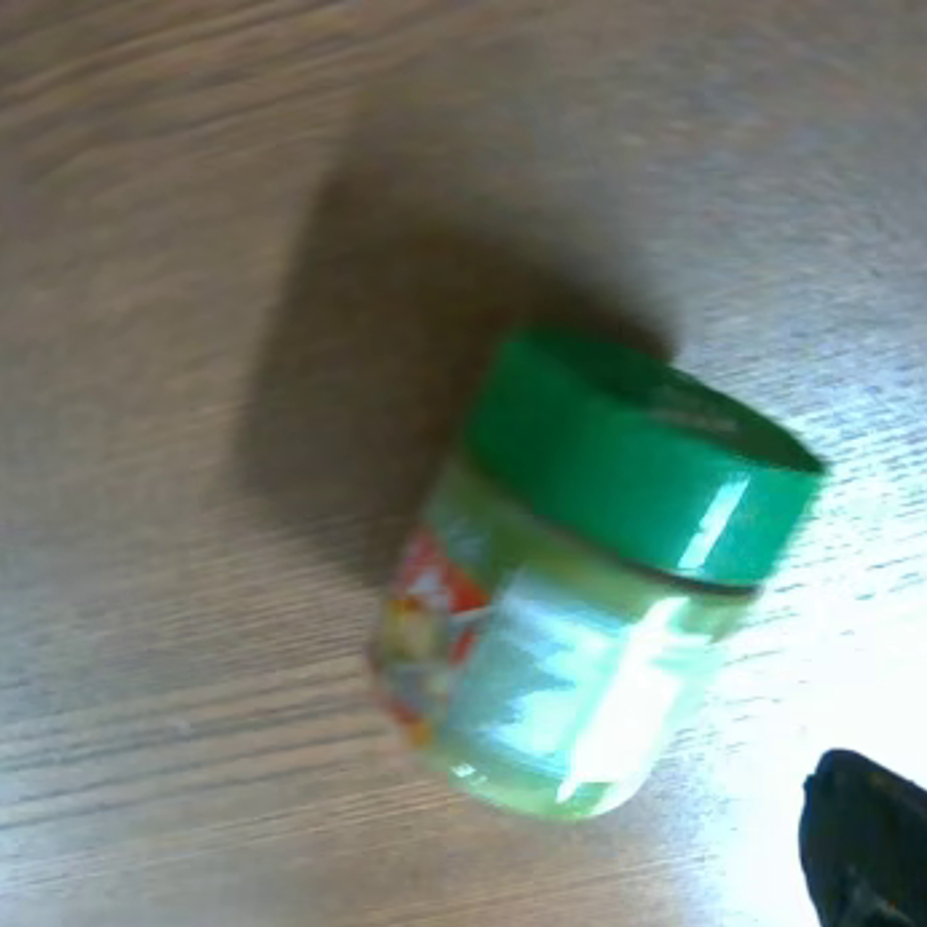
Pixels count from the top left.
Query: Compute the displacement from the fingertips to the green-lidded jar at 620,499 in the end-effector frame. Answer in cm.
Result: Right by 4.4 centimetres; up by 0.8 centimetres; forward by 5.8 centimetres.
